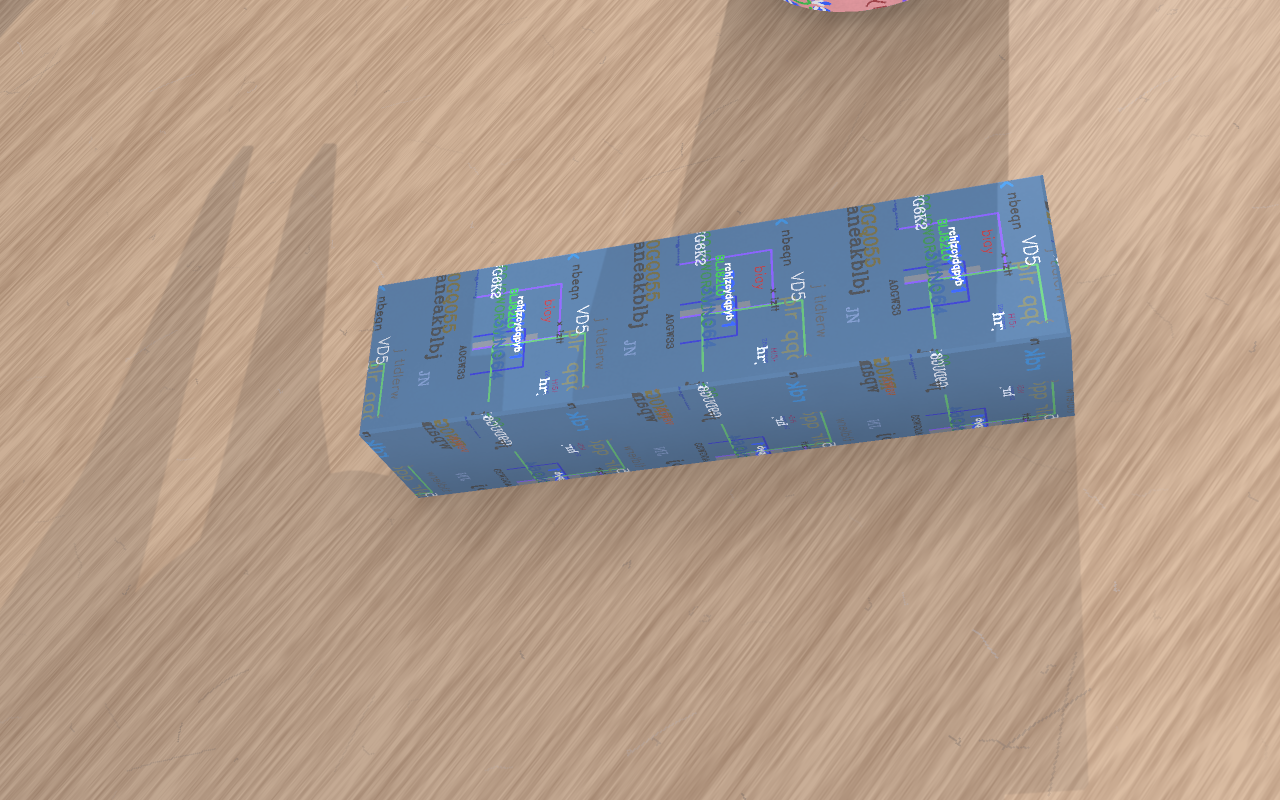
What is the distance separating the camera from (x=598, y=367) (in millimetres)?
348

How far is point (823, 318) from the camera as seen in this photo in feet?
1.105

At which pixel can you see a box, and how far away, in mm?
(725, 344), 341 mm

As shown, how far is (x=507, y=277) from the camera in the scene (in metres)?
0.371

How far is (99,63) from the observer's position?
53.3 centimetres

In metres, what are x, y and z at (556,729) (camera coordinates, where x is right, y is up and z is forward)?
(-0.021, -0.081, 0.346)

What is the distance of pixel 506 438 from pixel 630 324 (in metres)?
0.044

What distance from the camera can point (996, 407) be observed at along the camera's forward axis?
1.130ft

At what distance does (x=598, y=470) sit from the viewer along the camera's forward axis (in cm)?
37.5

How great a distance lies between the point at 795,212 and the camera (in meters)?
0.404

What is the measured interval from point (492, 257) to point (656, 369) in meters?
0.105

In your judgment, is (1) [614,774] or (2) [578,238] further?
(2) [578,238]

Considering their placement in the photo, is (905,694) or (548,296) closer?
(905,694)

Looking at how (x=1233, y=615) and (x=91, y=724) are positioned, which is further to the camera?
(x=91, y=724)

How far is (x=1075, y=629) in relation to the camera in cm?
32.2

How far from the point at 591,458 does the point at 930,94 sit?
15.0cm

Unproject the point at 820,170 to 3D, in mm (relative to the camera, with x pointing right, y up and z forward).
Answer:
(53, 67, 409)

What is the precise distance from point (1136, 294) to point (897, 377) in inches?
2.96
